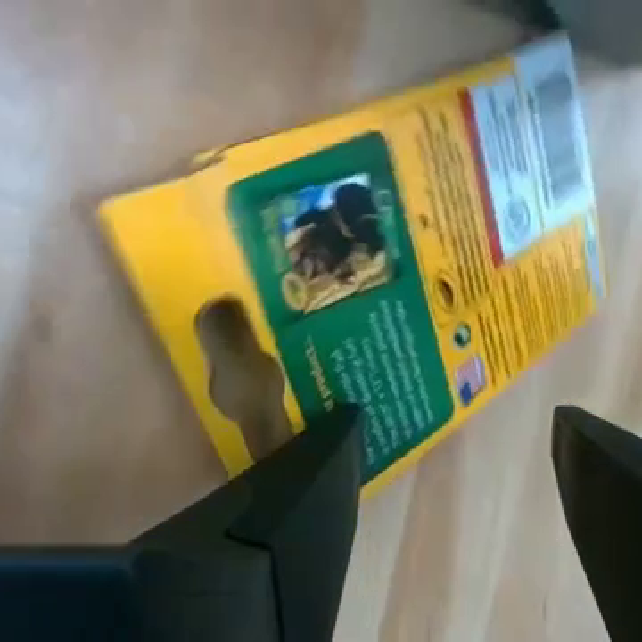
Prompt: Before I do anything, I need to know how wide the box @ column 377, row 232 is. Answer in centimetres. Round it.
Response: about 8 centimetres

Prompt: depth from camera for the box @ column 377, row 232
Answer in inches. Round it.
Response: about 5 inches

